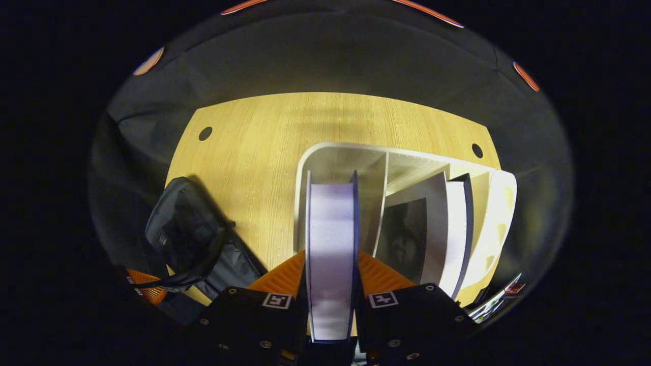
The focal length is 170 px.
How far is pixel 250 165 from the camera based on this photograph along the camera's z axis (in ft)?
1.17

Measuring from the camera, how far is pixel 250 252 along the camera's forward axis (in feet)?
1.00

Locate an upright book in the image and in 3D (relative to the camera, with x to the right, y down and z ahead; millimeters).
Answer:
[330,213], at (3, 23, 126)

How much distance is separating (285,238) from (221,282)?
23.8 cm

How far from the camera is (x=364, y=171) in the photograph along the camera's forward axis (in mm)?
206

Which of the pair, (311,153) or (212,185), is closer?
(311,153)

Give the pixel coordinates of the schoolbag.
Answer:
(188,239)

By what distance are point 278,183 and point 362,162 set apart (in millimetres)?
218

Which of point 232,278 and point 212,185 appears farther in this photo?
point 212,185

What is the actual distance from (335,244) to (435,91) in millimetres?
448

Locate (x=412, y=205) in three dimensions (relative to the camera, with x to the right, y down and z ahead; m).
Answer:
(0.085, 0.020, 0.147)

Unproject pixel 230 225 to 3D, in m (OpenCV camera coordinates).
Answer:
(-0.215, 0.096, 0.310)

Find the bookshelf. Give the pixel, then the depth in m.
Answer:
(325,152), 0.167 m

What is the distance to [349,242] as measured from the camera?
0.388 feet

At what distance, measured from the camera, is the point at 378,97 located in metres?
0.38

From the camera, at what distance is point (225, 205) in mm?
338

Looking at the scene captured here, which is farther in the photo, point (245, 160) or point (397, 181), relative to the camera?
point (245, 160)

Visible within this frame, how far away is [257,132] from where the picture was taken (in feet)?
1.24

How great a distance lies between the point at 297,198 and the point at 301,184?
0.056 feet

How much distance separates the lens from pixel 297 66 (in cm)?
26.8
